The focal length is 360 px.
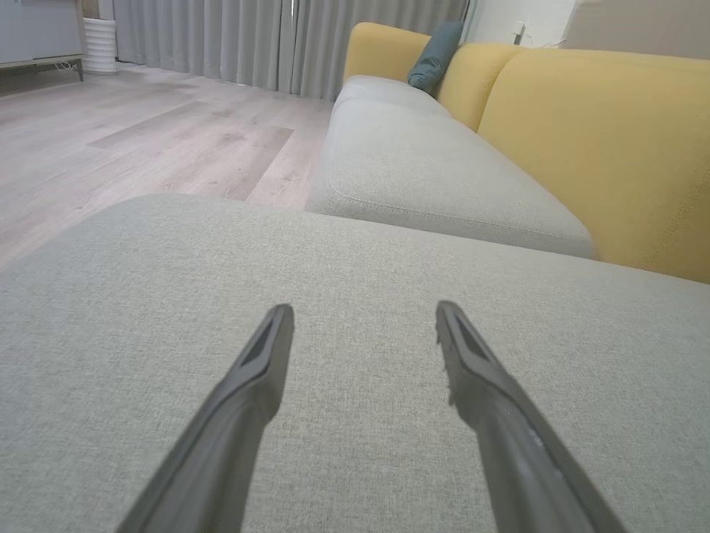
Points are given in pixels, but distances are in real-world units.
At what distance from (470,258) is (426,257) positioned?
0.181ft

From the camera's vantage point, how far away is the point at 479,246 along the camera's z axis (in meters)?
0.454

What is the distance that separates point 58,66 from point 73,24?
0.467m

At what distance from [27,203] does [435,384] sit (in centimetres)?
133.7

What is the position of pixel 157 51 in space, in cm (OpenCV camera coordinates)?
(-181.7, -197.8, 336.1)

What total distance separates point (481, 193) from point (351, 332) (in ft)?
1.729

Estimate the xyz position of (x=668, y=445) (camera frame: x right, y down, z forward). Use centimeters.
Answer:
(21.1, 12.0, 22.4)

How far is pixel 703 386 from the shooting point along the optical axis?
10.82 inches

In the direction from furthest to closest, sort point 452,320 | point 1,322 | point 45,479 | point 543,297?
point 543,297 → point 1,322 → point 45,479 → point 452,320

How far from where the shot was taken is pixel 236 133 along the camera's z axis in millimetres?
2020

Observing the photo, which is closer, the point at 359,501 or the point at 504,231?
the point at 359,501

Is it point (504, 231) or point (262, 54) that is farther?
point (262, 54)

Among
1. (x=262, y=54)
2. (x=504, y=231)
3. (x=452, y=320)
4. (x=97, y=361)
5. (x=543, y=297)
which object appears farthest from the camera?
(x=262, y=54)

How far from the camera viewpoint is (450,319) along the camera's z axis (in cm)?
9.4

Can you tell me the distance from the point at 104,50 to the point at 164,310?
342.4cm

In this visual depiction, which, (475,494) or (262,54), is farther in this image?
(262,54)

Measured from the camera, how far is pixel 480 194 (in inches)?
27.12

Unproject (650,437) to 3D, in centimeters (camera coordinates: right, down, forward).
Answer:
(20.0, 11.5, 22.7)

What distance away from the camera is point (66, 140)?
153.6 cm

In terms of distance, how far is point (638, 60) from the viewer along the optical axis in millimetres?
793

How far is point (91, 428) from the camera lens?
18.3 centimetres

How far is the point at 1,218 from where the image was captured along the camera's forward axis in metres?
0.970

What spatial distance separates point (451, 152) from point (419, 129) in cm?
20.8
